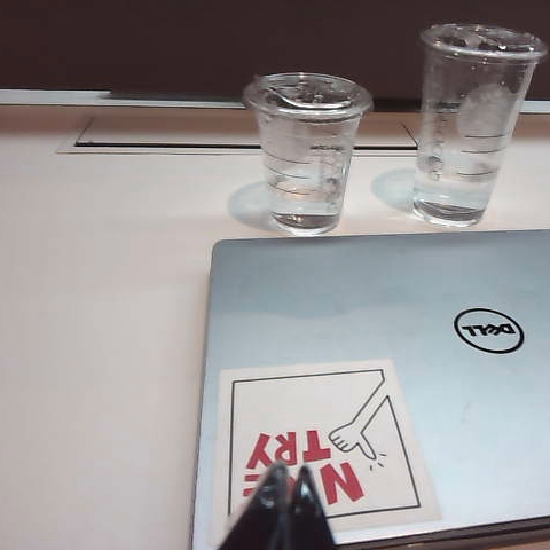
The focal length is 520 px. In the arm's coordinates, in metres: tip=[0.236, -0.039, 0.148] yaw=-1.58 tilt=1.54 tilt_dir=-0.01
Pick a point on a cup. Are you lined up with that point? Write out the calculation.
Cup: at (478, 65)
Spot straight below the gripper: below the picture
Offset right in the picture ≈ 0.101 m
Offset up in the picture ≈ 0.339 m
Picture right, in the arm's axes = (cos(yaw), sin(yaw)) = (cos(-1.58), sin(-1.58)) = (-0.009, -1.000)
Picture up, in the arm's axes = (-sin(yaw), cos(yaw)) = (1.000, -0.009)
Move = offset right × picture right + offset up × picture up = 0.101 × (-0.009, -1.000) + 0.339 × (1.000, -0.009) = (0.338, -0.104) m
Goal = tip + move = (0.236, -0.039) + (0.338, -0.104) = (0.574, -0.143) m
Length of the move = √(0.338² + (-0.104)²) = 0.354 m
Lined up (within 0.02 m)? 0.354 ≥ 0.02, so no
